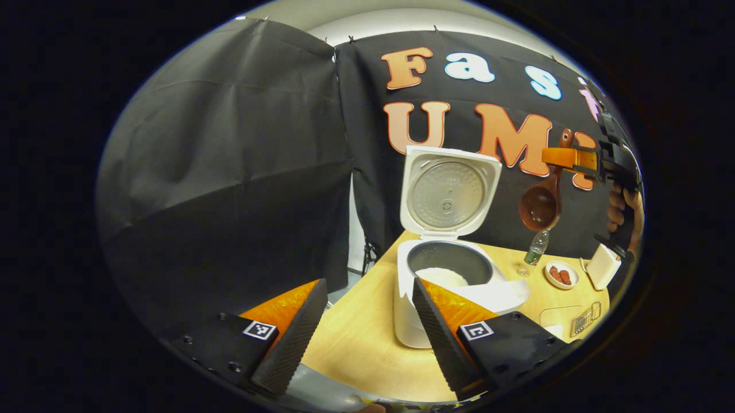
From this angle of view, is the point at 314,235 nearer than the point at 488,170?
No

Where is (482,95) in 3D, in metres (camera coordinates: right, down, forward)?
(0.489, -0.553, 0.518)

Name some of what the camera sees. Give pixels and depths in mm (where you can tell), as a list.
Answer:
- water bottle (535, 249)
- white chopstick holder (603, 267)
- wooden spoon (542, 201)
- small dish (561, 275)
- white rice cooker (453, 281): 418 mm
- table (367, 344): 286 mm

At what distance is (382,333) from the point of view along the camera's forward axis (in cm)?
31.5

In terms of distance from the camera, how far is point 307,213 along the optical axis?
78.3 cm

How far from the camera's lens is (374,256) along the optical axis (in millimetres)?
1286

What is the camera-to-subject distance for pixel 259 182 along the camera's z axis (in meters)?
0.52

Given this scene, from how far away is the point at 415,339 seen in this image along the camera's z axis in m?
0.25

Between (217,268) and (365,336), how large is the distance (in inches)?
20.48

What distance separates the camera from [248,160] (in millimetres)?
462

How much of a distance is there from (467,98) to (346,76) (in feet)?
2.33

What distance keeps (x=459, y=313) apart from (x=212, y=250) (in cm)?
63.3

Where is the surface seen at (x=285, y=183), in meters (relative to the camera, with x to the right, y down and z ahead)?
(-0.300, -0.110, 0.622)

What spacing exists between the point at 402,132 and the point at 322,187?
501 millimetres

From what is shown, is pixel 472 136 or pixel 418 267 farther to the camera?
pixel 472 136

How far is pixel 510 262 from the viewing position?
21.14 inches

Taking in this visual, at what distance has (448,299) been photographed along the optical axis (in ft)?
0.34

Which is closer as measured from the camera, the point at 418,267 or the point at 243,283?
the point at 418,267
